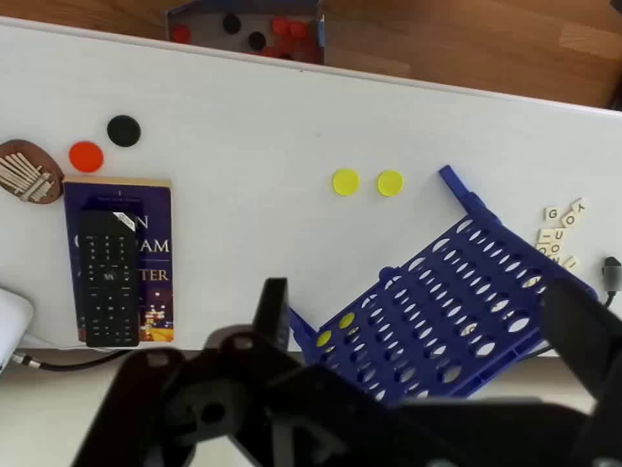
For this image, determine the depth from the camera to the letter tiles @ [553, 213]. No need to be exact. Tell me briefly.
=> Roughly 0.61 metres from the viewpoint.
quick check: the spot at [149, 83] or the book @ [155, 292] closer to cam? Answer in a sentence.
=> The spot at [149, 83] is closer to the camera.
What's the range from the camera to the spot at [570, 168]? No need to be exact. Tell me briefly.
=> 0.59 metres.
